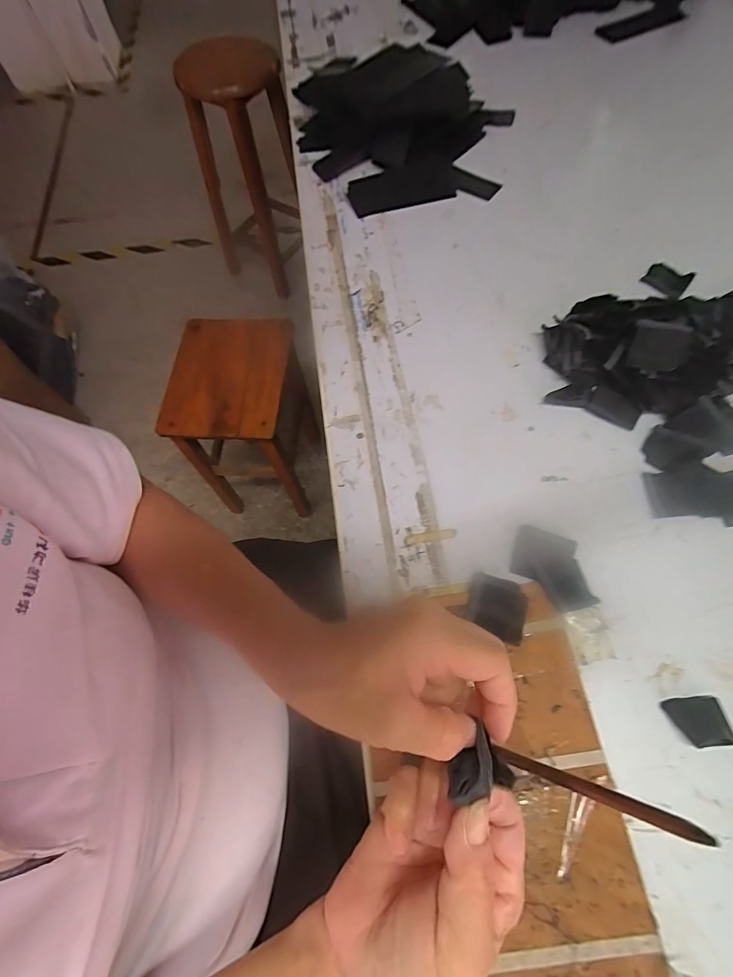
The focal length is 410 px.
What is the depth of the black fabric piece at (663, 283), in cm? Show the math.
Endpoints: (644, 274), (688, 288)
Physical span ≈ 5.8 cm
Span in the image = √((688 - 644)² + (288 - 274)²) = 46 px
Depth = focal length · physical span / span in the image = 410 · 5.8 / 46 = 51.7 cm
